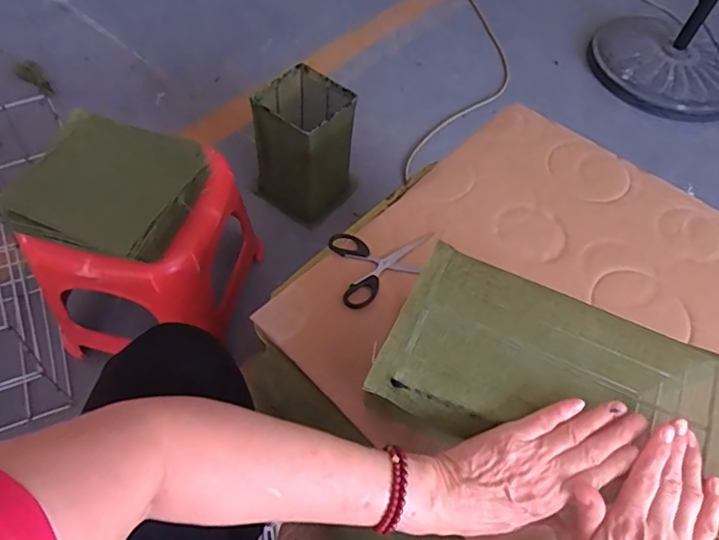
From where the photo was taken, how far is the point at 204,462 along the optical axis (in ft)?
1.070

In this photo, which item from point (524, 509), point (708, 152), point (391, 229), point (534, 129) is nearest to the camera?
point (524, 509)

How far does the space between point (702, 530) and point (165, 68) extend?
1.330m

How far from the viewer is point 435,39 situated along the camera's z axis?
1.519m

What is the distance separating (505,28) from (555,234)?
43.53 inches

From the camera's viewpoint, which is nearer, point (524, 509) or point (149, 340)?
point (524, 509)

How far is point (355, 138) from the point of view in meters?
1.216

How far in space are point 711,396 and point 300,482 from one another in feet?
1.116

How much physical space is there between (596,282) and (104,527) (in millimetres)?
584

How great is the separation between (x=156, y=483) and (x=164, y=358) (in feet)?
0.563

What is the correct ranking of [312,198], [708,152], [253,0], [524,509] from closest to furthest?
1. [524,509]
2. [312,198]
3. [708,152]
4. [253,0]

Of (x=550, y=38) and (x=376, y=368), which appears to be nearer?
(x=376, y=368)

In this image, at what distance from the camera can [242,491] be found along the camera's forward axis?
0.337 meters

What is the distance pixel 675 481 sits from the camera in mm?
381

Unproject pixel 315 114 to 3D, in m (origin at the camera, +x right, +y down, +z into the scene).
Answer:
(-0.087, -0.310, 1.044)

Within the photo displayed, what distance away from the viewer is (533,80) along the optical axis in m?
1.419

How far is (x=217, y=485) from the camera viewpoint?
0.330 meters

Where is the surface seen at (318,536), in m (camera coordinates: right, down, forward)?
(-0.062, 0.398, 0.781)

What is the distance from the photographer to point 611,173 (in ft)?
2.479

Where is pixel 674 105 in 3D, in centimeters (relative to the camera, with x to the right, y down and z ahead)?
(81.6, -42.7, 135.4)

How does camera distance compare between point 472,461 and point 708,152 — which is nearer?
point 472,461

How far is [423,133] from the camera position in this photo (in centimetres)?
128.2

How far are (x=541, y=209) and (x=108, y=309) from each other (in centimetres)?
70.9
